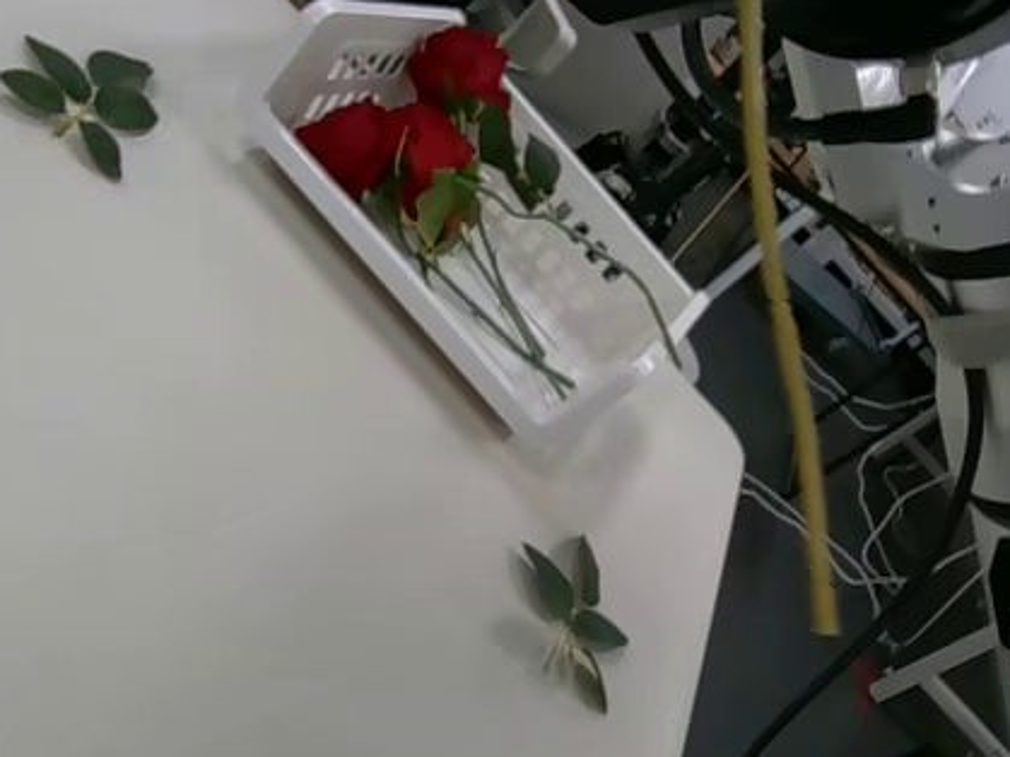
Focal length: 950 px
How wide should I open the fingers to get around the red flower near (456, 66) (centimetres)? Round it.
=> 8cm or so.
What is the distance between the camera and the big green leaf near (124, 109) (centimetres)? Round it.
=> It's roughly 65cm from the lens.
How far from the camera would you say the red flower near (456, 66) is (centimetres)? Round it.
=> I'd estimate 82cm.
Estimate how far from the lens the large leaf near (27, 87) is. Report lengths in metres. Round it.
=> That's 0.60m.
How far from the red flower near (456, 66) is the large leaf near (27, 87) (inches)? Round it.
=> Estimated: 14in.
